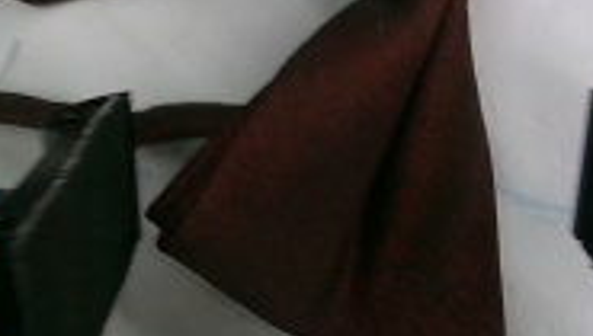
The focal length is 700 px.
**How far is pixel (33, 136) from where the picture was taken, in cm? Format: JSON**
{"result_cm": 11.9}

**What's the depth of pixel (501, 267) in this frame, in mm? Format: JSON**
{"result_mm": 111}

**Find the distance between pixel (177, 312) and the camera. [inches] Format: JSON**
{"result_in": 4.6}

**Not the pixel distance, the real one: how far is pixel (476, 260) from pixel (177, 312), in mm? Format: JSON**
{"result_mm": 49}

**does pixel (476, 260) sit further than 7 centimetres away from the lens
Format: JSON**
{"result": true}

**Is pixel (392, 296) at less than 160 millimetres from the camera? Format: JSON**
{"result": true}

